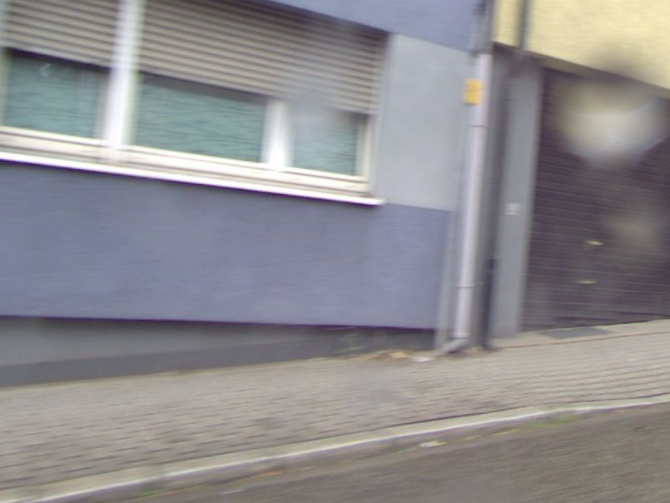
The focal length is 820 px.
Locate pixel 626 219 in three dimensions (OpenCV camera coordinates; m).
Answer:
(3.31, -0.34, 8.94)

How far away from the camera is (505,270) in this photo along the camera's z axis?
7.90 m

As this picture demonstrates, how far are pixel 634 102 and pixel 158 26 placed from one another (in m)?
5.29

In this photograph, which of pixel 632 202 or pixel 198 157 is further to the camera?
pixel 632 202

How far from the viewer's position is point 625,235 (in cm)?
895

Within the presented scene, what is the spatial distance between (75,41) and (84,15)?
20 centimetres

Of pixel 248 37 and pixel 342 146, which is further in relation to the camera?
pixel 342 146

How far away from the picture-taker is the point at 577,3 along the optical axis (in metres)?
7.83

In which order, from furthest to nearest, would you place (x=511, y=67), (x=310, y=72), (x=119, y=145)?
(x=511, y=67)
(x=310, y=72)
(x=119, y=145)

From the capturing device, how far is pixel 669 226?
9196 millimetres

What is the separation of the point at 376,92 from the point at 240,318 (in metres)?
2.18

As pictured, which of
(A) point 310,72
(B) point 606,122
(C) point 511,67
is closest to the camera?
(A) point 310,72

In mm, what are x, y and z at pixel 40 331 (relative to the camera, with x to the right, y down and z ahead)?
(-2006, 515, 6190)

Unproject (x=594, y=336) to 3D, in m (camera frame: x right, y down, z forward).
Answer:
(2.61, 0.84, 8.03)

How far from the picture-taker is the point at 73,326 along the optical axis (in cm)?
630

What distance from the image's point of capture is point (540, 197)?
8.41 m

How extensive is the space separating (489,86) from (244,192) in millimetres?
2591

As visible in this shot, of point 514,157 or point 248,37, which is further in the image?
point 514,157

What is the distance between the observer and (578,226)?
866cm

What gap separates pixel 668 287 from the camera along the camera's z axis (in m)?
9.29

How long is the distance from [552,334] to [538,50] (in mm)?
2733

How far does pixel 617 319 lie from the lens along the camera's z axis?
9.02m

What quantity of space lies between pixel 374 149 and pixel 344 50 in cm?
86
